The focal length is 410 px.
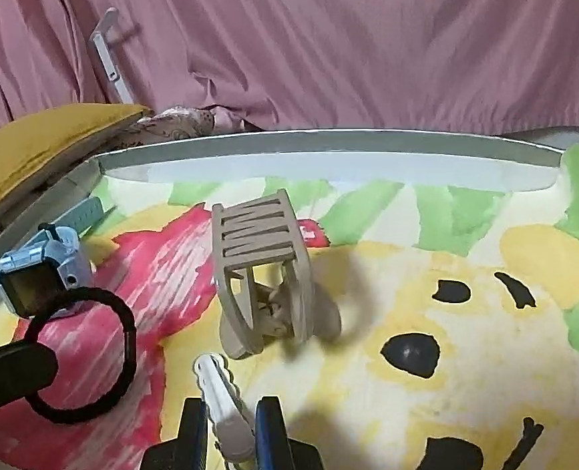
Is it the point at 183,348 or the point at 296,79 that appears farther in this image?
the point at 296,79

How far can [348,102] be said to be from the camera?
119.2 centimetres

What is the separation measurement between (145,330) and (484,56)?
1153 millimetres

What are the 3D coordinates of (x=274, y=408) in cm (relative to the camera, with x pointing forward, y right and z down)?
(10.4, -0.3, 4.7)

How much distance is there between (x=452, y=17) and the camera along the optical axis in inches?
37.10

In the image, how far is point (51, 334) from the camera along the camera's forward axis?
186 millimetres

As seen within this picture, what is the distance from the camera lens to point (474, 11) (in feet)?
2.988

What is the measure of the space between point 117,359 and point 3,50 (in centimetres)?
173.0

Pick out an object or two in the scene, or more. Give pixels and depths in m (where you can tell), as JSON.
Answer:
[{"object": "smartwatch", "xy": [44, 273], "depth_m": 0.179}, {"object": "hair tie", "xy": [82, 354]}, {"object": "white hair clip", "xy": [222, 403], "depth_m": 0.127}]

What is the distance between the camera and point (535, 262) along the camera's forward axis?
6.98 inches

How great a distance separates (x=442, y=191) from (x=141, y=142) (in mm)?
735

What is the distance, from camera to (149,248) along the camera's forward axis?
231 millimetres

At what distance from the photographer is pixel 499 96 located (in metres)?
1.027

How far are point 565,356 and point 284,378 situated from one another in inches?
4.56

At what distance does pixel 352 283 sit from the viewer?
0.184 meters

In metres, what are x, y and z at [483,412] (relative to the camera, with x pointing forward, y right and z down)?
(0.122, 0.070, 0.057)

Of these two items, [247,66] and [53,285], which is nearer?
[53,285]

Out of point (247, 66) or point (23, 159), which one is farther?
point (247, 66)
